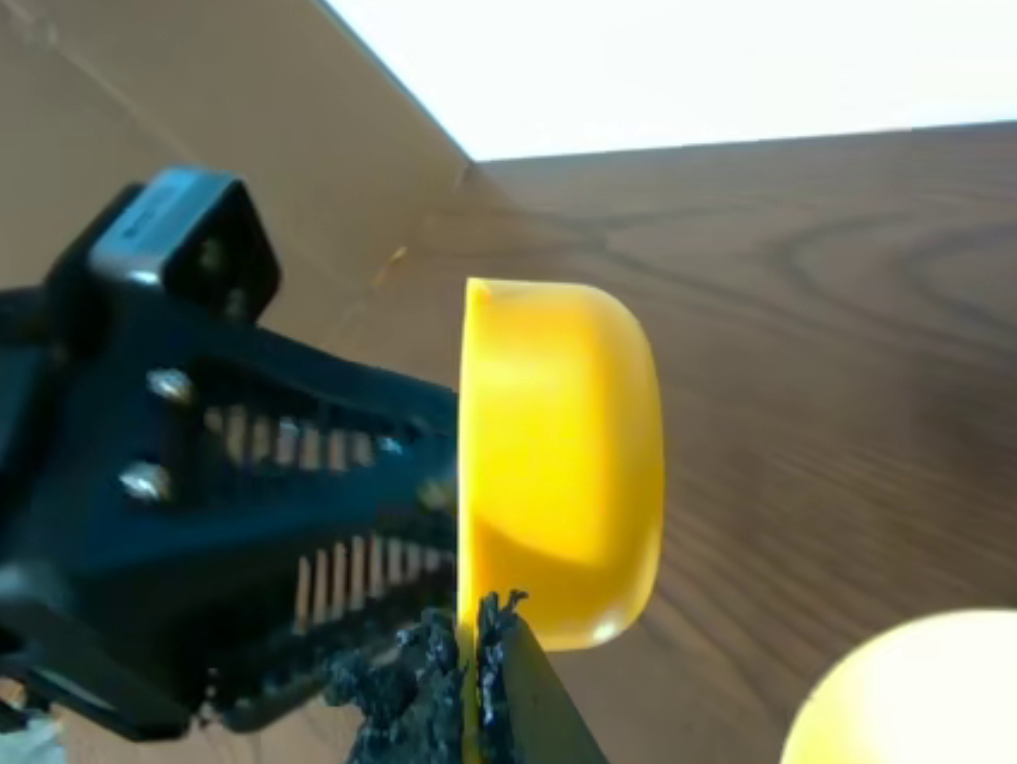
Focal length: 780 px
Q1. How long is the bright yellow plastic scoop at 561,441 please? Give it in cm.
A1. 5.9cm.

